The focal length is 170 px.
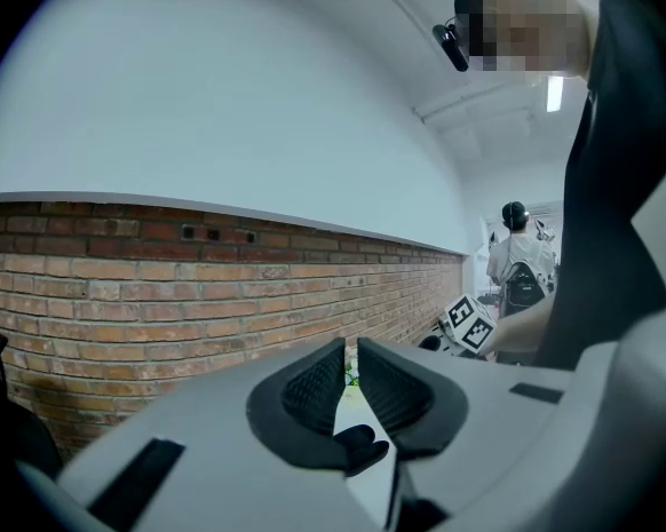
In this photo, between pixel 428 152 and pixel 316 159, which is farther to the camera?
pixel 428 152

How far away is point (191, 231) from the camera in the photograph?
1.443 ft

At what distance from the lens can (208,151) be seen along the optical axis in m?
0.34

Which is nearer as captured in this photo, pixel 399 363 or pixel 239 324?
pixel 399 363

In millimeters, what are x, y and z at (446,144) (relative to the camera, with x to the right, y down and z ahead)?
(1771, -1894, 2011)

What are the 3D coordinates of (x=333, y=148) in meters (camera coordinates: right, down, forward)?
(-0.003, -0.467, 0.598)

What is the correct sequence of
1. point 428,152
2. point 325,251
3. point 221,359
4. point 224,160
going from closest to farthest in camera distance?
1. point 224,160
2. point 221,359
3. point 325,251
4. point 428,152

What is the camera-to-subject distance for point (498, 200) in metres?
1.98

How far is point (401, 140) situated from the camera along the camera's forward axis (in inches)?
38.66

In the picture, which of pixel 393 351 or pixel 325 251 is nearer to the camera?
pixel 393 351

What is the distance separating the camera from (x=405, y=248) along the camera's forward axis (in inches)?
46.98

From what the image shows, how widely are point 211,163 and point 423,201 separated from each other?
4.251ft

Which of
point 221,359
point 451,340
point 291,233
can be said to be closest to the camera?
point 451,340

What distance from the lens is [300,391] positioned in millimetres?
71

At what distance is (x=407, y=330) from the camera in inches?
47.26

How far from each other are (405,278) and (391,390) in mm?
1209

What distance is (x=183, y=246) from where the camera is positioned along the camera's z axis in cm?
42.7

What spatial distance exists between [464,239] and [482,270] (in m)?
1.12

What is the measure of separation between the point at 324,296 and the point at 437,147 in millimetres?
2224

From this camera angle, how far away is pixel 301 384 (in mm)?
72

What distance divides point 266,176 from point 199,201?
193 mm

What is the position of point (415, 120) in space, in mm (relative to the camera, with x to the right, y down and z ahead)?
(790, -1406, 1238)

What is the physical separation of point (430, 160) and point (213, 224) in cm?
182.2
